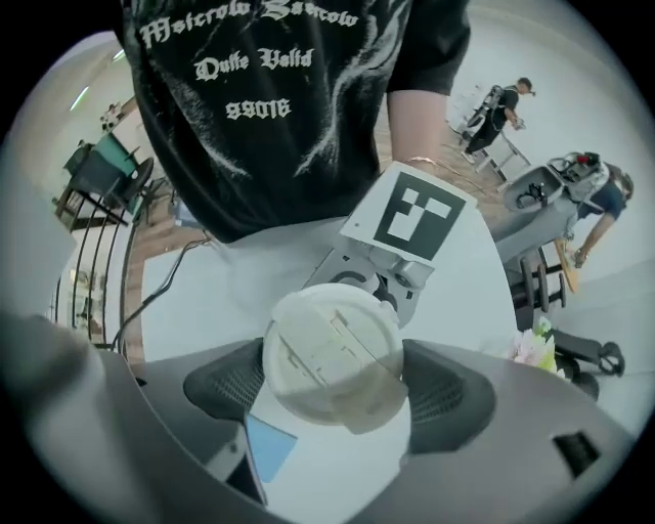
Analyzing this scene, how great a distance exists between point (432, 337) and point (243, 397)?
33.6 cm

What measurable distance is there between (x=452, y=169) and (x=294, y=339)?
8.656 ft

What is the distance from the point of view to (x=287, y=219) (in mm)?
308

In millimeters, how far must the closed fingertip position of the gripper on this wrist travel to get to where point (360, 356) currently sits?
33

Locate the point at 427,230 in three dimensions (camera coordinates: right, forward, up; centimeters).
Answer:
(7.5, 10.7, 2.6)

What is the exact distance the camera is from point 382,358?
8.7 centimetres

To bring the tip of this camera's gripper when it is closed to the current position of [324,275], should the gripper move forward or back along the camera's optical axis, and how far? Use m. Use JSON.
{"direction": "forward", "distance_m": 0.068}

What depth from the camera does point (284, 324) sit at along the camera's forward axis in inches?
3.63

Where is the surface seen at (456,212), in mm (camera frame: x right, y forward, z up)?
(93, 92, 38)

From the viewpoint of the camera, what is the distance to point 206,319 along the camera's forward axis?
0.252m

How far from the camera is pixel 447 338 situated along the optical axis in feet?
0.875

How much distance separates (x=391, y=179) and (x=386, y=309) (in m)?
0.088

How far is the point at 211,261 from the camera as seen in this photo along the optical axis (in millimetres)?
289

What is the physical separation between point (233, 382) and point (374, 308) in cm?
9.4

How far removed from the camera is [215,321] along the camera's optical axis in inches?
9.97

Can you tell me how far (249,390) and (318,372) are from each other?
4.9 cm

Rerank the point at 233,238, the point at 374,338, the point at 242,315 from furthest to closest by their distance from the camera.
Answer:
the point at 233,238 > the point at 242,315 > the point at 374,338

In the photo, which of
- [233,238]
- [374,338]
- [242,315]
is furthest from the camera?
[233,238]

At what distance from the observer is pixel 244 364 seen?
7.5cm

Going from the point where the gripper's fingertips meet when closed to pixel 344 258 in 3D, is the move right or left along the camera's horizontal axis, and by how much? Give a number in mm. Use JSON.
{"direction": "right", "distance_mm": 23}

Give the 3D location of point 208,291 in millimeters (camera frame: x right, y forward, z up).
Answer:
(-252, 270, -55)

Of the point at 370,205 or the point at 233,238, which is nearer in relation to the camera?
the point at 370,205

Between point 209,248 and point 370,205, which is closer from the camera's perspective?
point 370,205

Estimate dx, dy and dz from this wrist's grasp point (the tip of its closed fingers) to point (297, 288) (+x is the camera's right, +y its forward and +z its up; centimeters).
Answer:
(-5.5, 17.8, 0.9)

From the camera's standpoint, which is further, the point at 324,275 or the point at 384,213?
the point at 324,275

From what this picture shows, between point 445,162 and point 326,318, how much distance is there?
265.8cm

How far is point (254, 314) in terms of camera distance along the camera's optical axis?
264 millimetres
